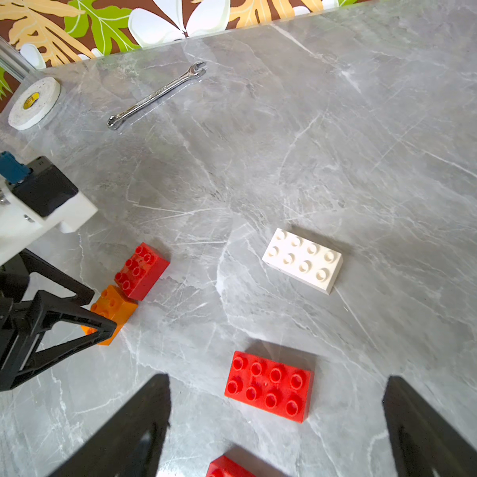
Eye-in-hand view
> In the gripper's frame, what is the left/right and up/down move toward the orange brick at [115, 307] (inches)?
6.5 inches to the left; 3.7 inches down
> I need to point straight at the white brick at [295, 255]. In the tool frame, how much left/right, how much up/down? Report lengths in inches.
0.6 inches to the right; 1.2 inches down
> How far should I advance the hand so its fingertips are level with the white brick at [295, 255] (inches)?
5.5 inches
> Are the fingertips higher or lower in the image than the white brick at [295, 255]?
lower
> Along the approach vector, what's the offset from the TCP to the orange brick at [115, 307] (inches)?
5.9 inches
